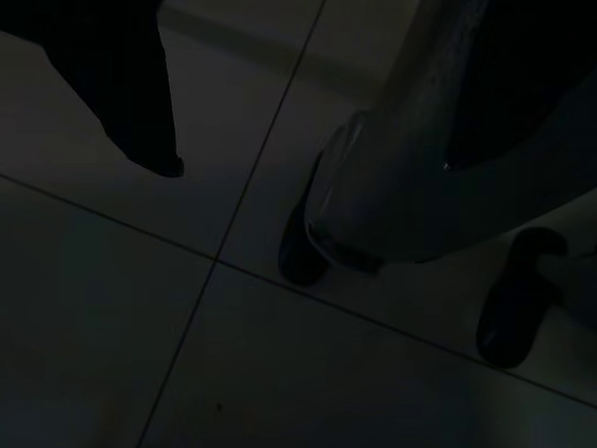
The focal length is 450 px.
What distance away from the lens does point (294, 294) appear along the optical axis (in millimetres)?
552

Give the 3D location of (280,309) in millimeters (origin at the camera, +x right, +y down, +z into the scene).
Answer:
(-23, 104, 547)

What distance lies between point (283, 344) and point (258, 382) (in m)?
0.053

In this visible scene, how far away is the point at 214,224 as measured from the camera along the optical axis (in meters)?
0.557

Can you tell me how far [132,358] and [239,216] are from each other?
212mm

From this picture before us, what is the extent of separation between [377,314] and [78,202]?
396mm

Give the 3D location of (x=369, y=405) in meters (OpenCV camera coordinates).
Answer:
(0.083, 0.215, 0.538)

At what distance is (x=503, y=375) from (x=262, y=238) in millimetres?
336

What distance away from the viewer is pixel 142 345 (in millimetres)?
526

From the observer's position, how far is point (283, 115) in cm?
58.3

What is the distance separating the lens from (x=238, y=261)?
554 millimetres

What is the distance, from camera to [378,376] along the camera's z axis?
0.544m

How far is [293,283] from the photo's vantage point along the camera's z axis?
1.801 ft

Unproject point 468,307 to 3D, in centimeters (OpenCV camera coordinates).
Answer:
(20.9, 10.3, 56.5)

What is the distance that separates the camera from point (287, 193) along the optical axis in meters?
0.570

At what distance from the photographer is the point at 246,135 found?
0.574 m

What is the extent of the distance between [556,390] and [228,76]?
0.564 metres

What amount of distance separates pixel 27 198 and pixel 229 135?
0.867ft
